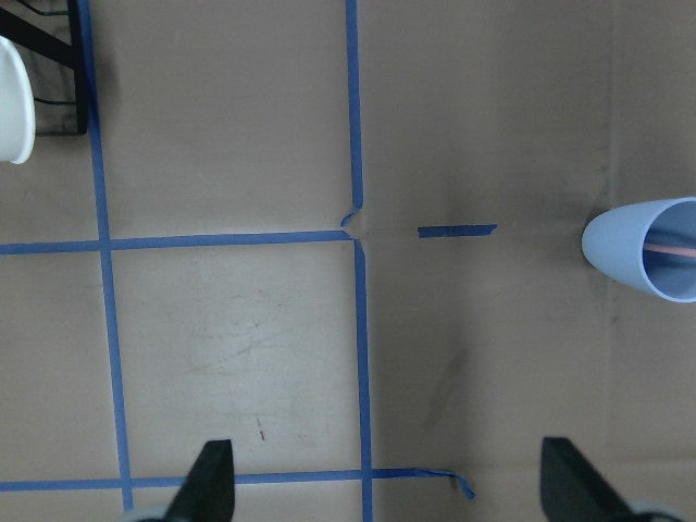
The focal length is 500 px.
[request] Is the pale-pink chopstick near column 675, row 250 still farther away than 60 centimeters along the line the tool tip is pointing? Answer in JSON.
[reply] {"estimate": false}
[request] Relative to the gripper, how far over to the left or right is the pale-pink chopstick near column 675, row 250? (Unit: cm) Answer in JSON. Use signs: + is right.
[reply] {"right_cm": 26.5}
